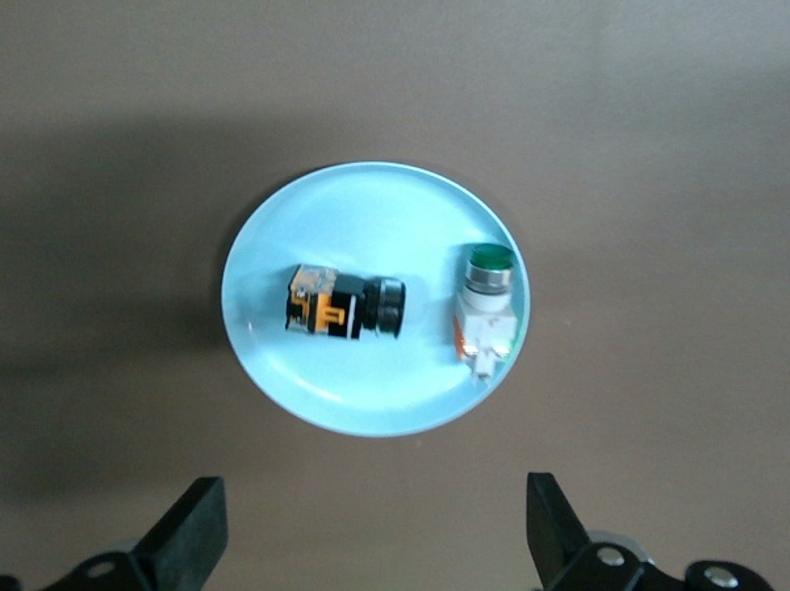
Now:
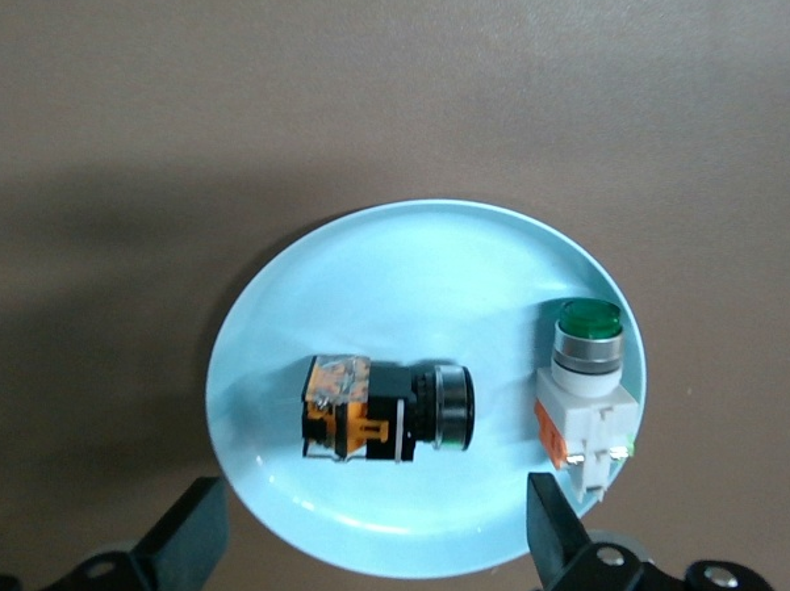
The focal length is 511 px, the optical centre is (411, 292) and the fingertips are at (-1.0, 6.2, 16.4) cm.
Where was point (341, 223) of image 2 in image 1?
[323, 173]
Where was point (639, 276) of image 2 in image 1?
[533, 233]
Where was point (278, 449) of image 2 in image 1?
[268, 324]
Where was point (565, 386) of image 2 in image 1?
[469, 302]
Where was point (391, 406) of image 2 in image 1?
[347, 299]
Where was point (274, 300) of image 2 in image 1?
[273, 223]
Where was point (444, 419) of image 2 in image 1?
[383, 314]
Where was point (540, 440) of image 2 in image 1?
[454, 344]
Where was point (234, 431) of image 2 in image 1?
[240, 311]
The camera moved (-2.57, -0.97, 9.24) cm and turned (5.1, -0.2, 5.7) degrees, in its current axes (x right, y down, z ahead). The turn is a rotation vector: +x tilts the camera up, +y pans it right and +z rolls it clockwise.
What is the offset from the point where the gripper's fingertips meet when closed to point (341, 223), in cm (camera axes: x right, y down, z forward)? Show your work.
Same point in image 1: (323, 173)
Lens distortion: small
Corrected for the turn = (323, 173) rotated by (-5.1, 0.2, -5.7) degrees = (317, 229)
Disparity in x = 317 - 341 = -24 px
Pixels from centre = 317 - 411 = -94 px
Depth = (focal length * move right - pixels from centre * move ahead) / disparity = (511 * (-2.57) - (-94) * 9.24) / (-24) = (-1313.27 - (-868.56)) / (-24) = -444.71 / (-24) = 18.5 cm
Right of the camera = (x - centre x) * depth / focal length = (341 - 411) * 18.5 / 511 = -2.5 cm
Down from the camera = (y - centre y) * depth / focal length = (223 - 292) * 18.5 / 511 = -2.5 cm
Offset = (right, down, depth) - fingertips = (-2.5, -2.5, 18.5) - (-1.0, 6.2, 16.4) = (-1.5, -8.7, 2.1) cm
Is that point where the fingertips would close? no
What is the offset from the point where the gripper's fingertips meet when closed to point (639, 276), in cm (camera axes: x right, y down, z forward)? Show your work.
Same point in image 1: (533, 233)
Lens distortion: small
Corrected for the turn = (533, 233) rotated by (-5.1, 0.2, -5.7) degrees = (530, 267)
Disparity in x = 530 - 639 = -109 px
Pixels from centre = 530 - 411 = 119 px
Depth = (focal length * move right - pixels from centre * move ahead) / disparity = (511 * (-2.57) - 119 * 9.24) / (-109) = (-1313.27 - 1099.56) / (-109) = -2412.83 / (-109) = 22.1 cm
Right of the camera = (x - centre x) * depth / focal length = (639 - 411) * 22.1 / 511 = 9.9 cm
Down from the camera = (y - centre y) * depth / focal length = (276 - 292) * 22.1 / 511 = -0.7 cm
Offset = (right, down, depth) - fingertips = (9.9, -0.7, 22.1) - (-1.0, 6.2, 16.4) = (10.9, -6.9, 5.7) cm
Is that point where the fingertips would close? no
